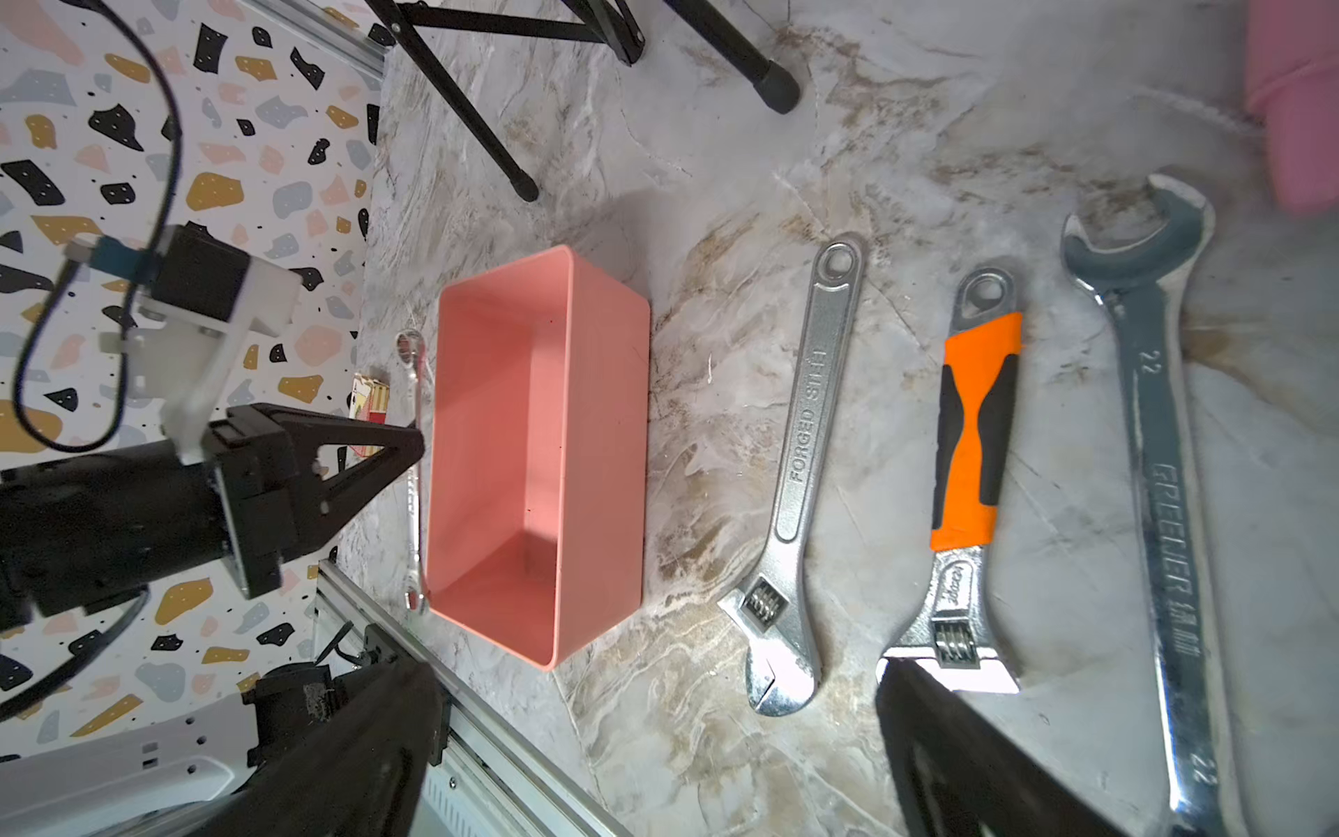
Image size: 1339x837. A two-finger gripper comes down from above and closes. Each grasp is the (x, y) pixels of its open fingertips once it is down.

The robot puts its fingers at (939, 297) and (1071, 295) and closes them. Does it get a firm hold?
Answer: No

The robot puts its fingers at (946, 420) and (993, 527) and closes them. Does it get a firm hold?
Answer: No

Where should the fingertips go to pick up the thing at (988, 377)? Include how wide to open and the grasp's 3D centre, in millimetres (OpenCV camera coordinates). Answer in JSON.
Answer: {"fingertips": [[911, 460], [1034, 485]], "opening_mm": 48, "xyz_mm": [142, 24, 215]}

